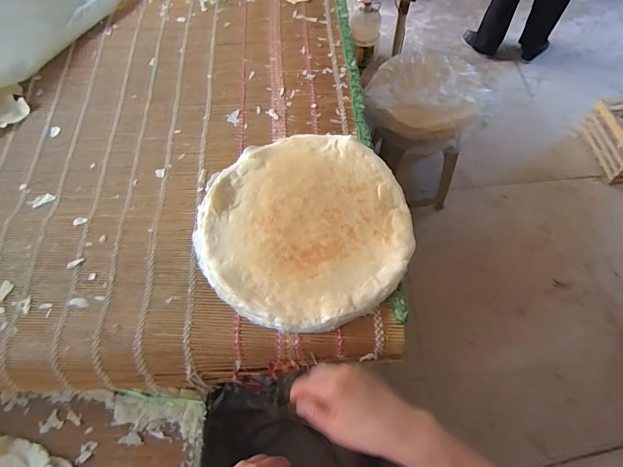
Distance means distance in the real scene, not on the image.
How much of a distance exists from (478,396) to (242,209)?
1.164 m

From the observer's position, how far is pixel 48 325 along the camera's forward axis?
2.109ft

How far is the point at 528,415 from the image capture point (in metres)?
1.329

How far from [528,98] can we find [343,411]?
2.165m

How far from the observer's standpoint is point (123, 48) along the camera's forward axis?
1.018 metres

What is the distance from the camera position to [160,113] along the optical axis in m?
0.882

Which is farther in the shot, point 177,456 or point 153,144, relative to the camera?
point 153,144

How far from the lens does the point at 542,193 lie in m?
1.673

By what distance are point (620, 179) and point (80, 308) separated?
214.6 centimetres

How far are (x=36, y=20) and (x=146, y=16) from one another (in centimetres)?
28.2

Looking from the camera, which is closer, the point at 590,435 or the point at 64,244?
the point at 64,244

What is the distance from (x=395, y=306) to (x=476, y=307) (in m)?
0.958

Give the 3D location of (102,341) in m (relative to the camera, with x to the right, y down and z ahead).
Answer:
(-0.346, 0.178, 0.613)

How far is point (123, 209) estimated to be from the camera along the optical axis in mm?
756

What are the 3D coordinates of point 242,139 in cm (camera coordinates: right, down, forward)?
(-15.1, -20.3, 80.9)

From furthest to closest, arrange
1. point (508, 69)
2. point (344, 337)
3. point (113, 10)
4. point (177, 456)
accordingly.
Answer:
point (508, 69)
point (113, 10)
point (177, 456)
point (344, 337)

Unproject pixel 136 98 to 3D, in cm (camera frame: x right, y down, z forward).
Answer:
(-43.0, -33.2, 91.1)

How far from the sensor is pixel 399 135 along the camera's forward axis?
1.255 m

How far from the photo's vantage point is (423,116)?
120.5 centimetres

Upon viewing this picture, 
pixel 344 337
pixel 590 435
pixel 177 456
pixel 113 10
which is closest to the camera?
pixel 344 337

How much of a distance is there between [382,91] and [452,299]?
0.802 m

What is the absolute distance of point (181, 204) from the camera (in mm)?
742
